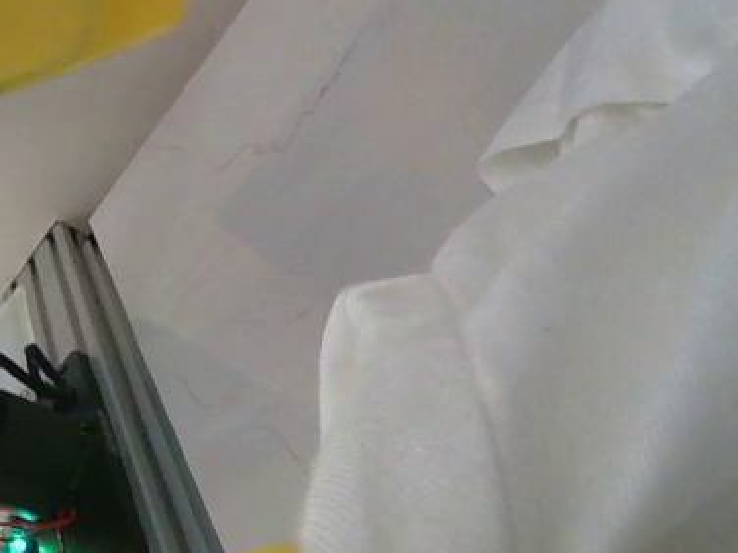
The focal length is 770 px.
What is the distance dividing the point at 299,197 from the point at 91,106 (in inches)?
12.61

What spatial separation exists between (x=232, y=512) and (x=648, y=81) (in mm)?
246

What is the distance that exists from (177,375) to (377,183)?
15.7 centimetres

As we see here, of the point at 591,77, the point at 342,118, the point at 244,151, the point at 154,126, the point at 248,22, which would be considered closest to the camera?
the point at 591,77

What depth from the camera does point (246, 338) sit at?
0.40 m

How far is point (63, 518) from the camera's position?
40.4 cm

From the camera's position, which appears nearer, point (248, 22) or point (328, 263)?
point (328, 263)

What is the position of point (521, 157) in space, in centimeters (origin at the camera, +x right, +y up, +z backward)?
(6.2, 4.8, -32.3)

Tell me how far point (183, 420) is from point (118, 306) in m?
0.16

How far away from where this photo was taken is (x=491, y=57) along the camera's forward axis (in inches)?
14.53

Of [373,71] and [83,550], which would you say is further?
[373,71]

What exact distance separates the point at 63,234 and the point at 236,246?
28.9cm

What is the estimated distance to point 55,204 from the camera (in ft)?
2.23

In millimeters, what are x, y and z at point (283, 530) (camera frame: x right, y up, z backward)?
(-35, -105, -312)

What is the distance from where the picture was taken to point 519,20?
367 mm

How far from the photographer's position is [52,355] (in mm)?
552

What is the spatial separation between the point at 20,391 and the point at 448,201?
1.046 feet

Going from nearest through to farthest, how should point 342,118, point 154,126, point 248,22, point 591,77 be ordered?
1. point 591,77
2. point 342,118
3. point 248,22
4. point 154,126

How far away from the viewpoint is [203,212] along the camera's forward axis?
1.627 feet

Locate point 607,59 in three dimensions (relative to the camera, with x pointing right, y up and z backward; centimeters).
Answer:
(9.4, 8.6, -31.7)

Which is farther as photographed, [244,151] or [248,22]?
[248,22]

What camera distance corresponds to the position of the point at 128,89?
65.9cm

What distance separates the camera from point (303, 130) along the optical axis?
1.503 ft
